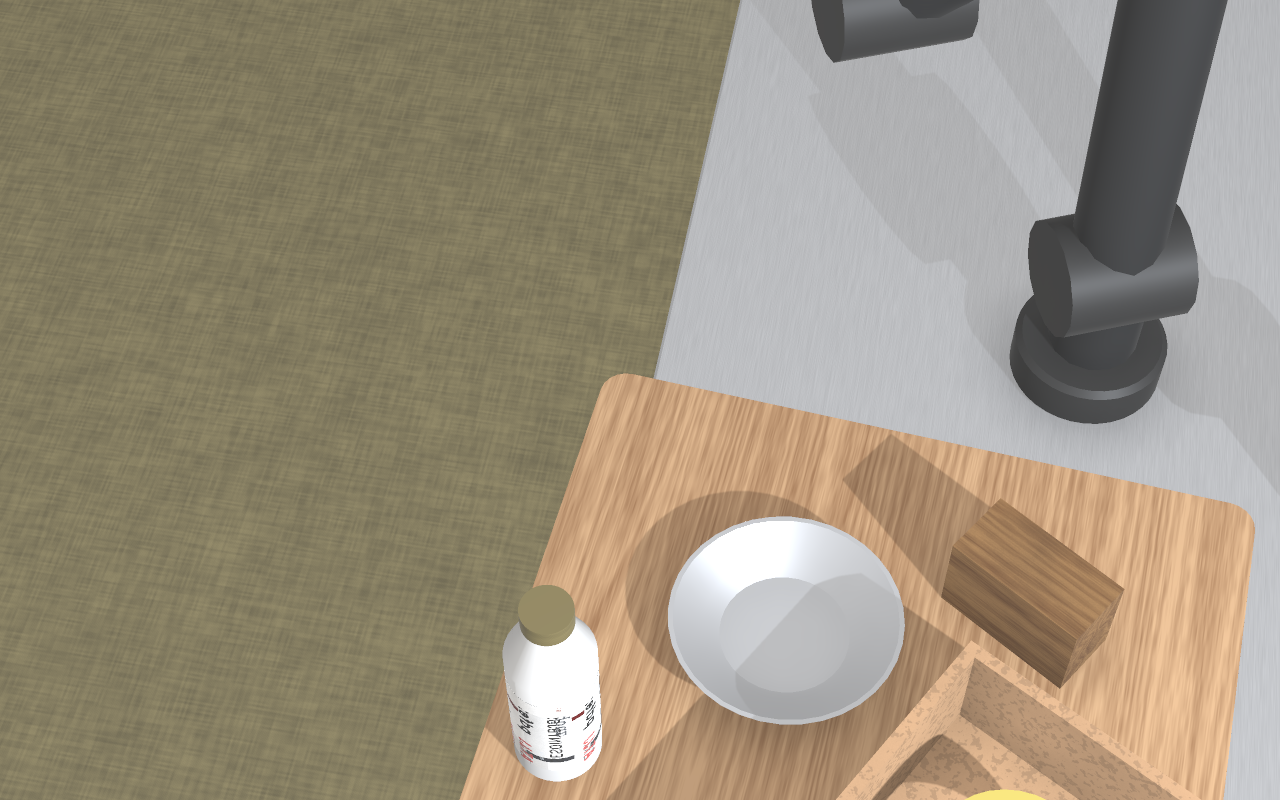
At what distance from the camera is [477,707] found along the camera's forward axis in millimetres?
2147

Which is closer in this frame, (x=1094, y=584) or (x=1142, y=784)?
(x=1142, y=784)

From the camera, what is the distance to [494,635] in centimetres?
219.5

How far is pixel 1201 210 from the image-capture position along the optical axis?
4.768 feet

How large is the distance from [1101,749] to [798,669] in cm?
19.2

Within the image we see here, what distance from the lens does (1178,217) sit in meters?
1.266

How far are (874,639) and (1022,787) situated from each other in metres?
0.122

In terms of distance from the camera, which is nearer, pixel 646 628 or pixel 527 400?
pixel 646 628

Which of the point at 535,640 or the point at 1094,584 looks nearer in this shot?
the point at 535,640

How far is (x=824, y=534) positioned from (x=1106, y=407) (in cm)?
20.9

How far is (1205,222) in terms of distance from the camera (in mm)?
1447

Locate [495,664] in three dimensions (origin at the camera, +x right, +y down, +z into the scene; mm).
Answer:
(-152, 277, 2175)

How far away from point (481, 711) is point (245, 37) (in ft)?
3.390

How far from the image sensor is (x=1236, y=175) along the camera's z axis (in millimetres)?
1472

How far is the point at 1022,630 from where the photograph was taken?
122.9 centimetres

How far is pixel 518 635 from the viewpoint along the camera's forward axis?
3.650 feet

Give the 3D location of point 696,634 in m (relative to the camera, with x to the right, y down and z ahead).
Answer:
(0.034, 0.141, 1.248)

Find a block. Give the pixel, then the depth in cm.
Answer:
[1030,592], 120.8 cm
